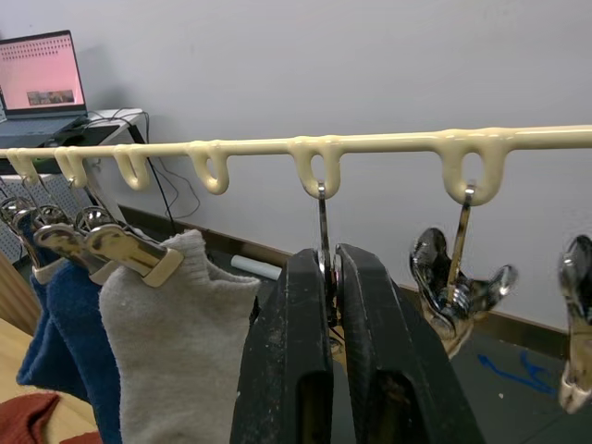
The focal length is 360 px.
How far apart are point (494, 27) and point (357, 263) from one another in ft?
2.506

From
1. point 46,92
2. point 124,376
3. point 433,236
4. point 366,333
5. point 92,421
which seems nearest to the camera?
point 366,333

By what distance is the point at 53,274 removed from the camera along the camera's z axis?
183 mm

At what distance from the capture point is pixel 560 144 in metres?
0.085

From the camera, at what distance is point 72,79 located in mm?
1066

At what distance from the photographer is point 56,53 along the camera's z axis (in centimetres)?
105.5

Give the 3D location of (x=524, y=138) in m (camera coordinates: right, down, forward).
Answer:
(0.056, -0.020, 0.088)

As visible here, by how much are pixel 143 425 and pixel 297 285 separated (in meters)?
0.181

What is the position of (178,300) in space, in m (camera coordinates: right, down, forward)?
(-0.061, 0.041, 0.185)

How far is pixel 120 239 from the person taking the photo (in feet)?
0.505

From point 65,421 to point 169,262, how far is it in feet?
0.845

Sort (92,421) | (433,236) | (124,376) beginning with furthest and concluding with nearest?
(92,421)
(124,376)
(433,236)

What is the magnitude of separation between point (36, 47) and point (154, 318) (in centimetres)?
127.5

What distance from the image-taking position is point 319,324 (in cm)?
6.7

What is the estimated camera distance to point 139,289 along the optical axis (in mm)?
169

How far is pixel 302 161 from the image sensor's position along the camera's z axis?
11.2 centimetres

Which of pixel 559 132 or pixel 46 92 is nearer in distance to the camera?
pixel 559 132

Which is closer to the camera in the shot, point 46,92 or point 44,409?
point 44,409

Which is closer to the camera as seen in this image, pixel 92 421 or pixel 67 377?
pixel 67 377

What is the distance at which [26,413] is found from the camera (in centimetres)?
31.5

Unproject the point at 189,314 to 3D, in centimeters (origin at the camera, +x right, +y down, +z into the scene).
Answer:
(-5.7, 5.0, 19.1)

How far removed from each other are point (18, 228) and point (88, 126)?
3.304ft

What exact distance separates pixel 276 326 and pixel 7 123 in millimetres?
1430
